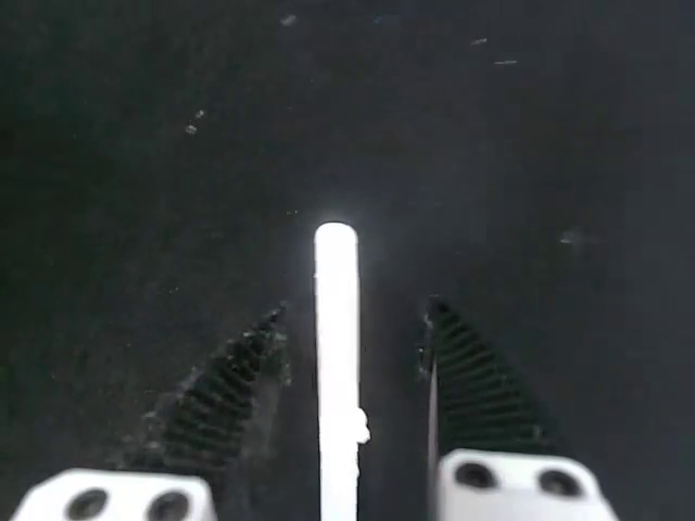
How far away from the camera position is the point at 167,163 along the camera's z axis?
142 millimetres

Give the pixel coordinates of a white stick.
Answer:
(337, 357)

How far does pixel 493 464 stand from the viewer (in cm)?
7.8

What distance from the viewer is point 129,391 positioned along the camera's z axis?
15.2 centimetres

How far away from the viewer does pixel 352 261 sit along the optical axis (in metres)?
0.159

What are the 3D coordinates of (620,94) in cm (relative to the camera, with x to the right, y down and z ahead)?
(9.6, -5.5, 17.0)

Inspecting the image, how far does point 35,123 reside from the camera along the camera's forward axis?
0.437 ft

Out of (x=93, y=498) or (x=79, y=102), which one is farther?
(x=79, y=102)

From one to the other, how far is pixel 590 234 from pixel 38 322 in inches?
7.16

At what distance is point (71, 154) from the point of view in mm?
136

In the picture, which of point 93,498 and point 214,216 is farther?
point 214,216

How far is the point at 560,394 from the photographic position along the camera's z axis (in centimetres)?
18.9

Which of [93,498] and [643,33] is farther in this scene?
[643,33]

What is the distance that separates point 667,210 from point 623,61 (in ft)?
0.186

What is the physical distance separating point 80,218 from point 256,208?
1.93 inches

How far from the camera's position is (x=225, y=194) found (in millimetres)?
147

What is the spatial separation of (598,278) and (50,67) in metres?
0.189

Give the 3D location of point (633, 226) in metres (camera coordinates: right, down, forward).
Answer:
(0.107, -0.010, 0.181)
